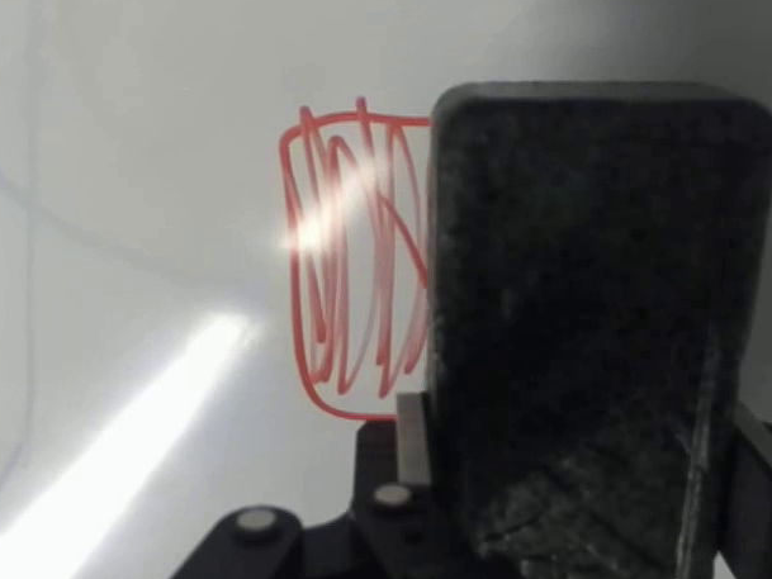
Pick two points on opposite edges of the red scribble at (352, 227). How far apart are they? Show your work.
True size ≈ 7.8 cm
Edge pixels: (350, 420), (354, 108)
Size in the image = √((354 − 350)² + (420 − 108)²) = 312 px
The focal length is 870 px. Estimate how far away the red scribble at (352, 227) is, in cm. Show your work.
Depth = focal length × true size / size in the image = 870 × 7.8 / 312 = 21.8 cm
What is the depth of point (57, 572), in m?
0.26
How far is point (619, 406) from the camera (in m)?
0.14
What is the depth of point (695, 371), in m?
0.14
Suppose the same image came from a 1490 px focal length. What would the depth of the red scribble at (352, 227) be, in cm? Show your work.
Depth = focal length × true size / size in the image = 1490 × 7.8 / 312 = 37.2 cm
